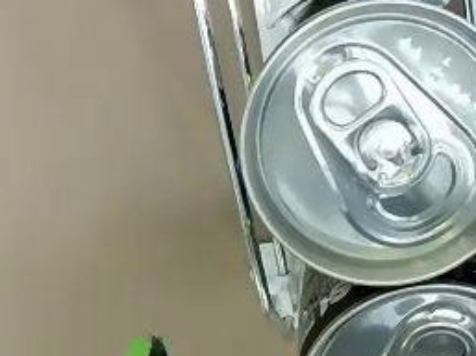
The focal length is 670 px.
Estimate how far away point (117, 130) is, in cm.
24.6
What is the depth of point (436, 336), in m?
0.125
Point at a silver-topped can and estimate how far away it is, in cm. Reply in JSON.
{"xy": [386, 136], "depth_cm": 11.4}
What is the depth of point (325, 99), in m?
0.114
